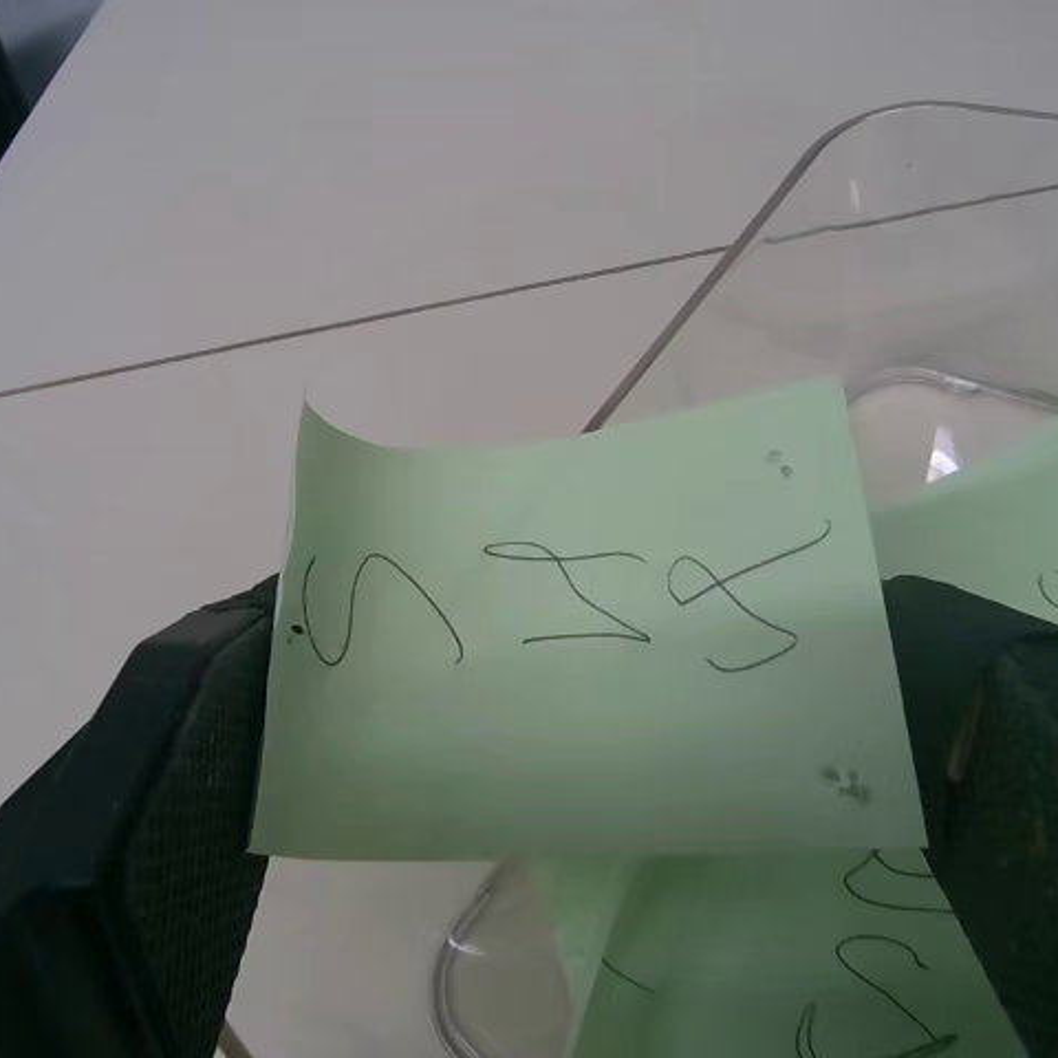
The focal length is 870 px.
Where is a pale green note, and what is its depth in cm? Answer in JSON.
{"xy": [598, 644], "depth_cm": 8.7}
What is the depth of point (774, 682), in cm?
8.0
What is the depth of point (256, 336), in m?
0.254
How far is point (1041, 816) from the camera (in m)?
0.065
